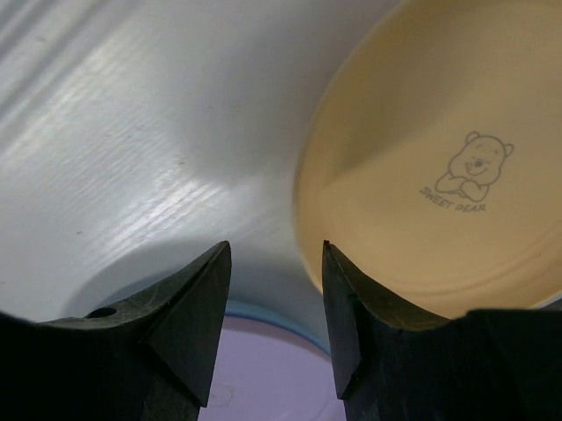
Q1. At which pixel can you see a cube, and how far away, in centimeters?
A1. cube not visible

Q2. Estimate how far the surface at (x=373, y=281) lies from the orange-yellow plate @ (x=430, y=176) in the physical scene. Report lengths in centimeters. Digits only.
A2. 10.9

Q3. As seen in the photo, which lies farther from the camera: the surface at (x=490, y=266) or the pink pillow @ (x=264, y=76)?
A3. not in view

